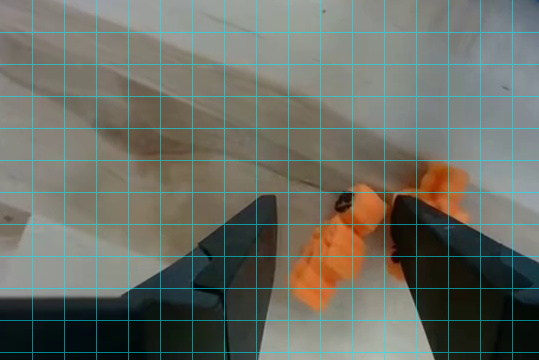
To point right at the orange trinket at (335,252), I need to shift 0.4 cm left and 0.5 cm down.
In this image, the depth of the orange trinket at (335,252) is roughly 10.2 cm.
